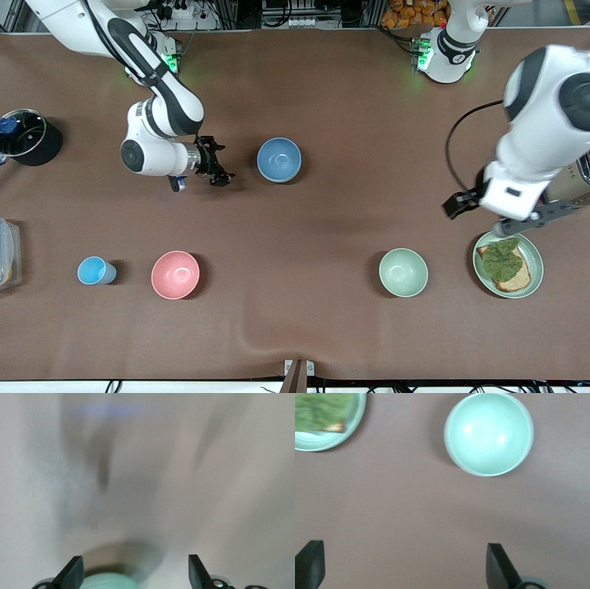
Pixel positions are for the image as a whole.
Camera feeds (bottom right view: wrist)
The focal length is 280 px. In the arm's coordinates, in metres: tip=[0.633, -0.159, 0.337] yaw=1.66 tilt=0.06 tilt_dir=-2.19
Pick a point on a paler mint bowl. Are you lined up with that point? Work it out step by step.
Paler mint bowl: at (488, 432)
Going straight down, the gripper lands at: (425, 478)
Gap right in the picture: about 0.111 m
Gap up in the picture: about 0.080 m
Picture right, in the arm's axes = (cos(yaw), sin(yaw)) = (cos(1.66), sin(1.66)) = (-0.089, 0.996)
Picture up, in the arm's axes = (-sin(yaw), cos(yaw)) = (-0.996, -0.089)
Move = gap right * picture right + gap up * picture up = 0.111 * (-0.089, 0.996) + 0.080 * (-0.996, -0.089) = (-0.090, 0.103) m
Target = tip + move = (0.633, -0.159) + (-0.090, 0.103) = (0.543, -0.056) m
Length of the move = sqrt((-0.090)^2 + 0.103^2) = 0.137 m
Lined up (within 0.02 m)? 0.137 >= 0.02, so no
